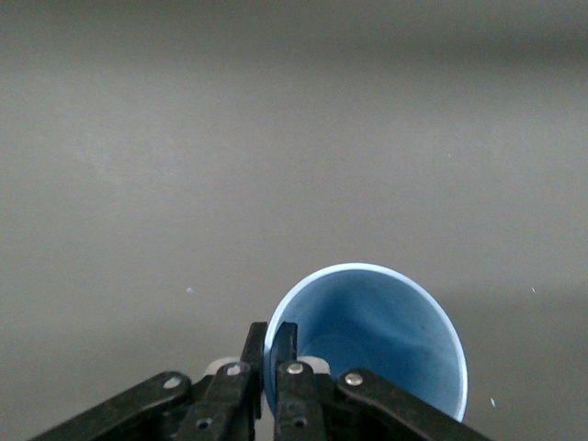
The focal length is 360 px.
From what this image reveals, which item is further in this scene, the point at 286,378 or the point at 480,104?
the point at 480,104

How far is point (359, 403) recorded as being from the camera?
0.336 feet

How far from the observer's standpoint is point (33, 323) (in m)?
0.421

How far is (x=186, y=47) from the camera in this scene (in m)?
0.430

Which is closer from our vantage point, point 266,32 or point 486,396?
point 266,32

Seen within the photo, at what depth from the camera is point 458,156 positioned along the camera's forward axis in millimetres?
460

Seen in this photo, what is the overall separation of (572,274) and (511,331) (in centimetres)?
11.4

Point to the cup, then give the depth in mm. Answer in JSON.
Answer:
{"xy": [376, 331], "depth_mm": 209}

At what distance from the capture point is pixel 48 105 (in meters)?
0.418

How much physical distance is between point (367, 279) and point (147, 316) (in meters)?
0.348

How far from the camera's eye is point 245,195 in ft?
1.440

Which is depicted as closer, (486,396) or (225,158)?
(225,158)

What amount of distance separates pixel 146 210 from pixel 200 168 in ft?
0.272

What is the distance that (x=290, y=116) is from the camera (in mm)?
442

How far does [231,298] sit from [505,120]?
1.386 ft

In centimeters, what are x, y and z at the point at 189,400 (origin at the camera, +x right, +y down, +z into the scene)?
(-3.4, 5.5, 11.1)

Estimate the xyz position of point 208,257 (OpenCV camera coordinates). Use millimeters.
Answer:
(-109, 41, 436)

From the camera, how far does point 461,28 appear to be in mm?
457
